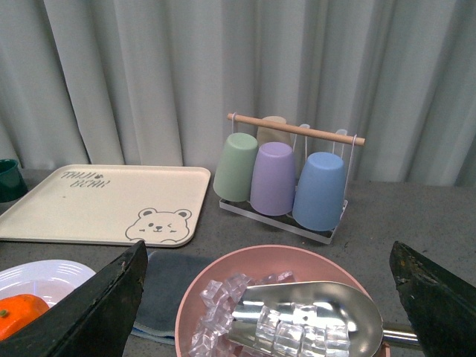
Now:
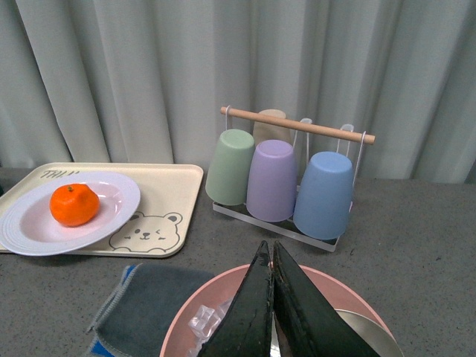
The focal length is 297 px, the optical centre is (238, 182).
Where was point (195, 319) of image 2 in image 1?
[206, 291]
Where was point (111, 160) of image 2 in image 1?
[125, 162]
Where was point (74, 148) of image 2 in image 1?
[91, 151]
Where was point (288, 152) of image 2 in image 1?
[287, 152]
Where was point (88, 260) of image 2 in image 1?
[107, 249]
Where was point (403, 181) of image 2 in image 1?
[396, 184]
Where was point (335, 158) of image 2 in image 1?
[329, 157]
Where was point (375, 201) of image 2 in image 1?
[370, 200]
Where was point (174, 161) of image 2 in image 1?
[183, 164]
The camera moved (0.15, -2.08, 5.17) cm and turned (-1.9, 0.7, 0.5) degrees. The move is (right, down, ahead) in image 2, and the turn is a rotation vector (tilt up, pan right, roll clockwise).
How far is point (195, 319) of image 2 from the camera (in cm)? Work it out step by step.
Same point in image 1: (206, 291)
Lens distortion: small
Corrected for the turn = (206, 291) rotated by (1.9, -0.7, -0.5) degrees = (204, 280)
Disparity in y = 280 - 319 = -39 px
Pixels from centre = 280 - 182 = 98 px
Depth = (focal length × move down - pixels from centre × move ahead) / disparity = (297 × (-2.08) - 98 × 5.17) / (-39) = (-617.76 - 506.66) / (-39) = -1124.42 / (-39) = 28.8 cm
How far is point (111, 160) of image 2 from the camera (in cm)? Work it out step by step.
Same point in image 1: (125, 162)
Lens distortion: small
Corrected for the turn = (125, 162) rotated by (1.9, -0.7, -0.5) degrees = (120, 153)
Disparity in x = 120 - 111 = 9 px, too small to triangulate
Estimated depth ≈ 69.3 cm
